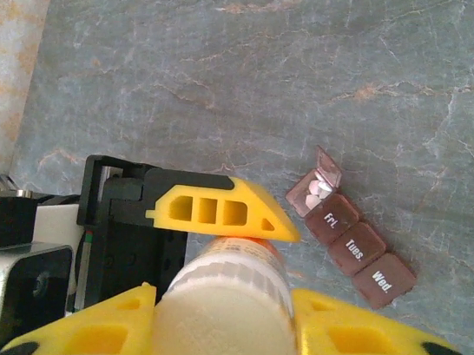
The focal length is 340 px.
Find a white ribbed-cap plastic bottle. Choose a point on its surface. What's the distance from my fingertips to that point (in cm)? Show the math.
Where the fingertips would meet: pixel (229, 305), depth: about 9.3 cm
White ribbed-cap plastic bottle: pixel (223, 332), depth: about 7.9 cm
Ahead = object depth - fingertip depth = 7.9 - 9.3 = -1.4 cm
Right of the fingertips: about -0.2 cm
Down from the fingertips: about 0.1 cm
Distance = sqrt(ahead^2 + right^2 + down^2) = sqrt((-1.4)^2 + (-0.2)^2 + 0.1^2) = 1.4 cm
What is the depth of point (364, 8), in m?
0.275
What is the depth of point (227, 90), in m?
0.353
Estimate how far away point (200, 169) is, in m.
0.373
